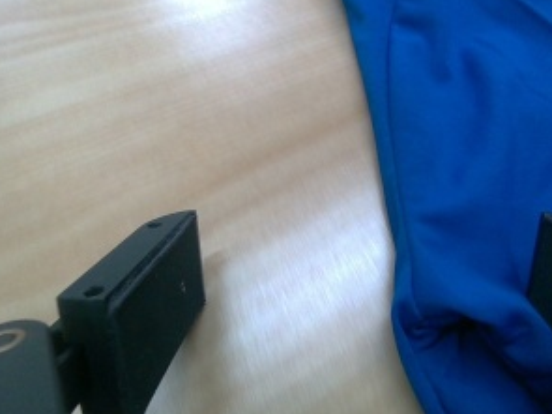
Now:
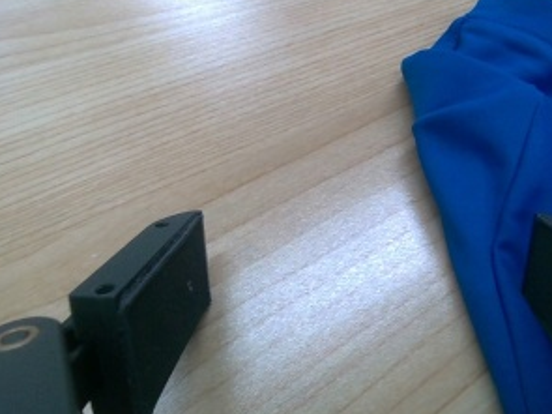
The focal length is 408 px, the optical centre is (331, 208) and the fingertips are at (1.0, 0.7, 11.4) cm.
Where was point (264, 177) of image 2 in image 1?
[262, 167]
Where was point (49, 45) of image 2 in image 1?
[78, 25]
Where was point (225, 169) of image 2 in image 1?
[224, 159]
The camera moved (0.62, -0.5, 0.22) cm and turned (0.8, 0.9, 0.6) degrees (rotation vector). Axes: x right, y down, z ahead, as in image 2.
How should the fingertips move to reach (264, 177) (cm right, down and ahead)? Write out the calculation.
Match in image 1: (262, 167)
Lens distortion: small
With the camera's turn undone = (262, 167) rotated by (-0.8, -0.9, -0.6) degrees = (255, 173)
Disparity in x = 255 - 264 = -9 px, too small to triangulate
Depth by eye: about 12.0 cm
Right of the camera = (x - centre x) * depth / focal length = (264 - 331) * 12.0 / 408 = -2.0 cm
Down from the camera = (y - centre y) * depth / focal length = (177 - 208) * 12.0 / 408 = -0.9 cm
From the fingertips = (right, down, depth) - fingertips = (-2.0, -0.9, 12.0) - (1.0, 0.7, 11.4) = (-3.0, -1.6, 0.6) cm
Would closing now pinch that exact spot? maybe
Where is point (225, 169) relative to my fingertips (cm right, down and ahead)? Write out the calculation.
Match in image 1: (224, 159)
Lens distortion: small
With the camera's turn undone = (224, 159) rotated by (-0.8, -0.9, -0.6) degrees = (217, 166)
Disparity in x = 217 - 225 = -8 px, too small to triangulate
Depth by eye: about 12.1 cm
Right of the camera = (x - centre x) * depth / focal length = (225 - 331) * 12.1 / 408 = -3.1 cm
Down from the camera = (y - centre y) * depth / focal length = (169 - 208) * 12.1 / 408 = -1.2 cm
From the fingertips = (right, down, depth) - fingertips = (-3.1, -1.2, 12.1) - (1.0, 0.7, 11.4) = (-4.1, -1.9, 0.7) cm
Would closing now pinch that exact spot? maybe
